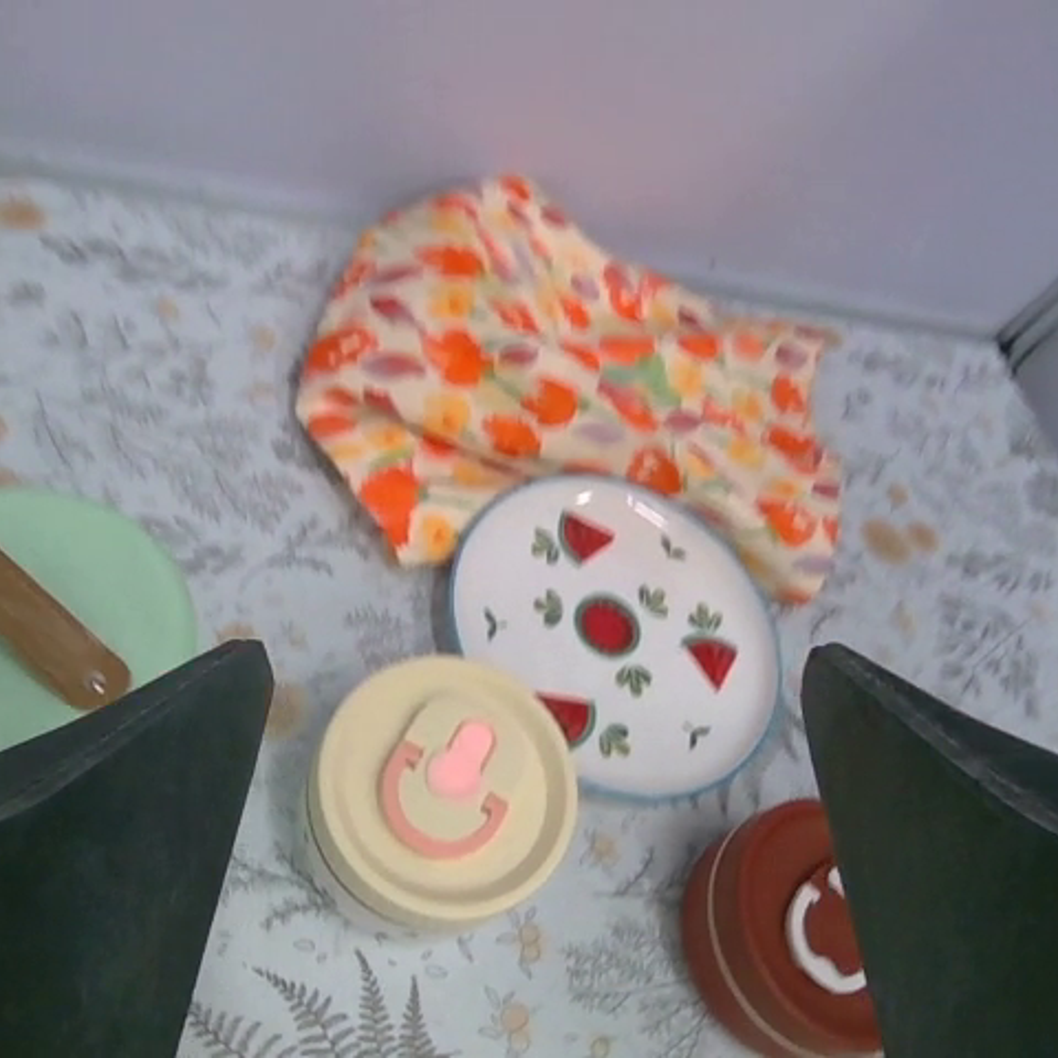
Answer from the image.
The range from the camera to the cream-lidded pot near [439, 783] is 15.8 in.
